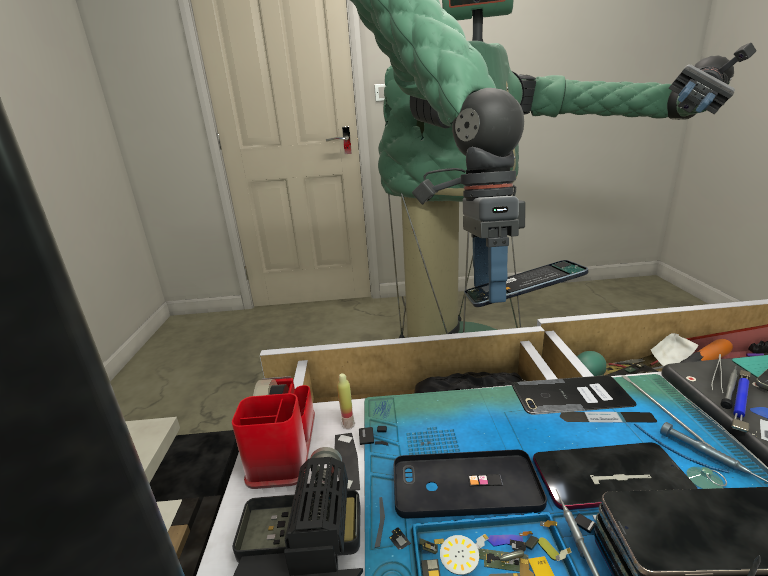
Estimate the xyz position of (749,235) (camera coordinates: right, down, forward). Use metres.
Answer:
(1.872, -0.269, 2.154)

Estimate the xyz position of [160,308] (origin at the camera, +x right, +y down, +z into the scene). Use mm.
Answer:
(-1411, 129, 2655)

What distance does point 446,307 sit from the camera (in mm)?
1755

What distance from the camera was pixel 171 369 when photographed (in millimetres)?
2162

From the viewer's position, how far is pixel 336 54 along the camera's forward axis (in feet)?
7.396

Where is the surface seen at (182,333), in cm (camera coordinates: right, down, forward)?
(-120.9, 27.3, 252.3)

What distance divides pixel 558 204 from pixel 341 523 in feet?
8.633

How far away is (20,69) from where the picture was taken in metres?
1.711

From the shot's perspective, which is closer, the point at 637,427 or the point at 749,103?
the point at 637,427

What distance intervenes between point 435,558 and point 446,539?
0.021 metres

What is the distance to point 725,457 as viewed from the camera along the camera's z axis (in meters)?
0.475

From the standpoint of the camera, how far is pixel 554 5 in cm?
222.4

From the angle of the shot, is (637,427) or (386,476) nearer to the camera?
(386,476)

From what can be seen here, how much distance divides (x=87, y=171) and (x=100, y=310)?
0.689 m

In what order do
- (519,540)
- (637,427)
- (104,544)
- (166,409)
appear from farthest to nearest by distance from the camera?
(166,409)
(637,427)
(519,540)
(104,544)

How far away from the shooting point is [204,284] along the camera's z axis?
2.713 metres

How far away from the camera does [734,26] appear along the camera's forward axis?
7.025ft

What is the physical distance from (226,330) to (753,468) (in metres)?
2.460

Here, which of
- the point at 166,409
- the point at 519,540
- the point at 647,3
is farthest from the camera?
the point at 647,3

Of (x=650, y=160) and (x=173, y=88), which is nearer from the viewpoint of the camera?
(x=173, y=88)

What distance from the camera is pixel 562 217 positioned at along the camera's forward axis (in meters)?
2.680

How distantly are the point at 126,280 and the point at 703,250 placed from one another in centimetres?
330.2

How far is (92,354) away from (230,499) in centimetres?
43.4
